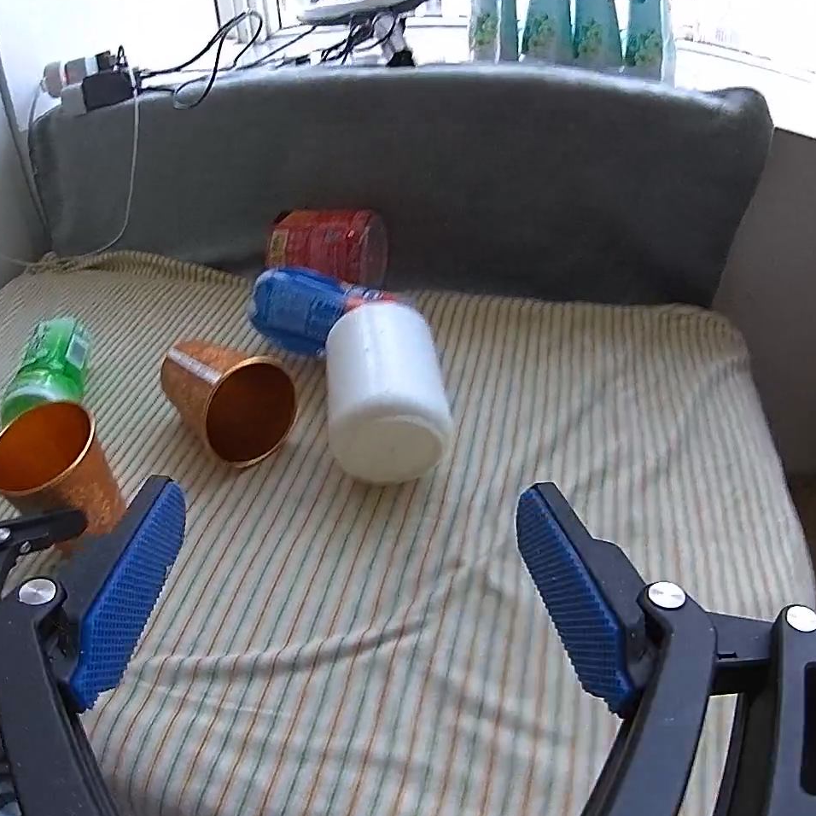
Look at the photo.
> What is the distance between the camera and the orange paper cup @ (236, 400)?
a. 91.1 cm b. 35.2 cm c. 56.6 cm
b.
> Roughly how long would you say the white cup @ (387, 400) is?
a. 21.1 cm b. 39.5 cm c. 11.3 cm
c.
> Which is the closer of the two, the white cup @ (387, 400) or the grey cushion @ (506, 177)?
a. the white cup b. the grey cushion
a.
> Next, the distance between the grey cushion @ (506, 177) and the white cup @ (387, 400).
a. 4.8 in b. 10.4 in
b.
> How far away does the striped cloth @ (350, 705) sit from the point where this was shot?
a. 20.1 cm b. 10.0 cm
a.
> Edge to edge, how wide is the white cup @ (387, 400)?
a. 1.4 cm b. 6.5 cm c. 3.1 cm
b.
